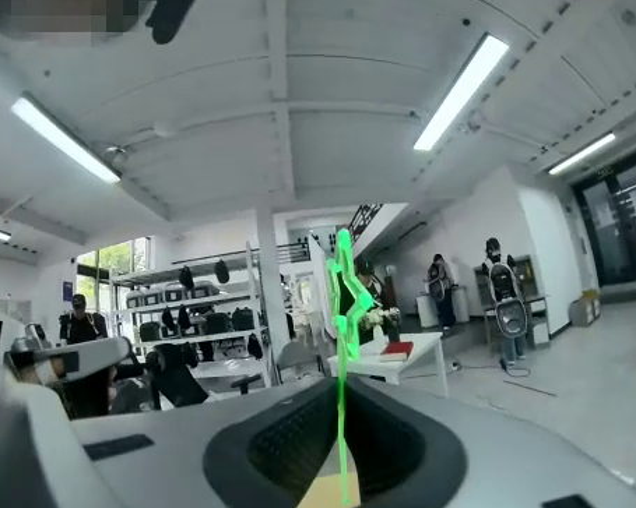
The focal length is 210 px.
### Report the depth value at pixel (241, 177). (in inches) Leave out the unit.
106.4

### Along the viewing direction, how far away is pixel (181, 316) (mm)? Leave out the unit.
2093

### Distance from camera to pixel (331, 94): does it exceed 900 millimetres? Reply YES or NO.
YES.

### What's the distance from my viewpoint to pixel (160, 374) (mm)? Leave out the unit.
973

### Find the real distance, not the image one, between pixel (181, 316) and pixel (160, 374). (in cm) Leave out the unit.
126.5

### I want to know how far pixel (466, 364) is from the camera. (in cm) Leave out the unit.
216.6

